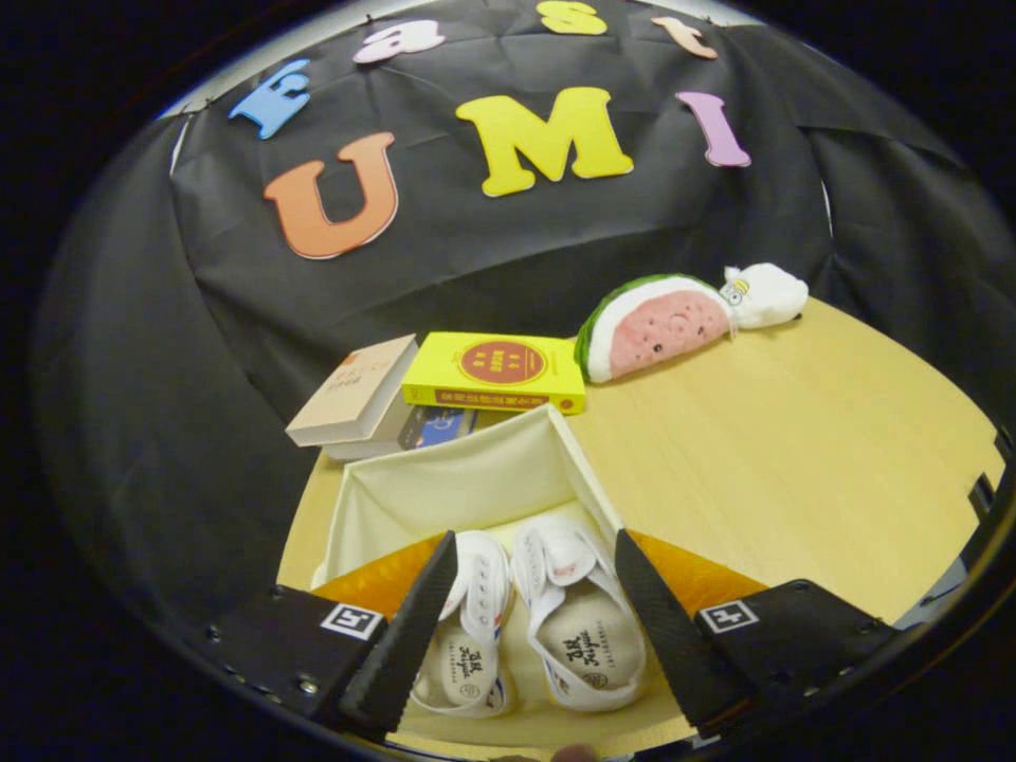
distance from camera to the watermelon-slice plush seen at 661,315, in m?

Depth: 0.494 meters.

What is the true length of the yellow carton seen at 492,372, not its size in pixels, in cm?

Best guess, 25.9 centimeters.

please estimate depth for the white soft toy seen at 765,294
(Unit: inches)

I'd estimate 20.3 inches.

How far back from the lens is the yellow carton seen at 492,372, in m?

The depth is 0.494 meters.

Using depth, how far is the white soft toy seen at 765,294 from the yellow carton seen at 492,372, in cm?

I get 52.2 centimeters.

